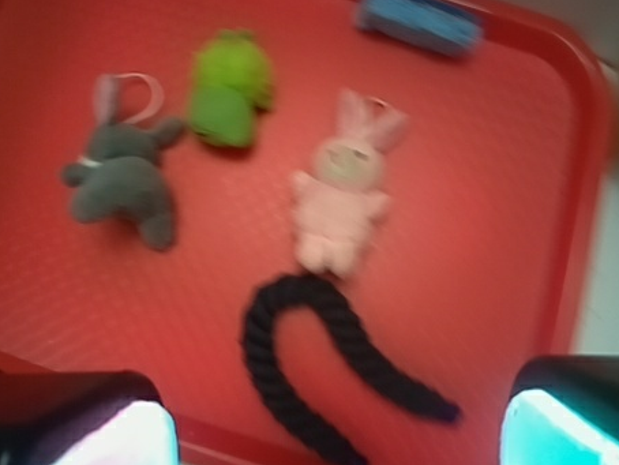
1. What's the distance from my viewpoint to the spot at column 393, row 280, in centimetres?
25.7 cm
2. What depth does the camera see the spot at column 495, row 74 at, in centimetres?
27.5 cm
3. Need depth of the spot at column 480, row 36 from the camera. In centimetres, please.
27.8 cm
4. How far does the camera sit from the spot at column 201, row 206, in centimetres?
26.4 cm
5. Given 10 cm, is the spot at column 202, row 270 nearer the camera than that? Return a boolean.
false
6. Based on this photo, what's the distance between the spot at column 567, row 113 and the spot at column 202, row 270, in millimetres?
243 mm
